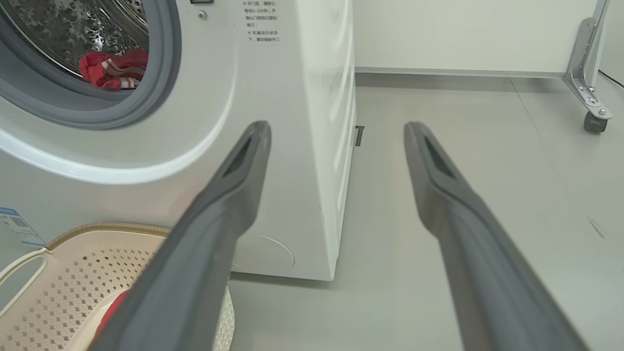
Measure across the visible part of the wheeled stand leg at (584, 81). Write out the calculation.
True size ≈ 24.4 cm
Edge pixels: (577, 35), (593, 132)
Size in pixels = √((593 − 577)² + (132 − 35)²) = 98 px
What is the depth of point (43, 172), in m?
0.442
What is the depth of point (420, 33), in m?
0.888
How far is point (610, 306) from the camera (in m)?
0.469
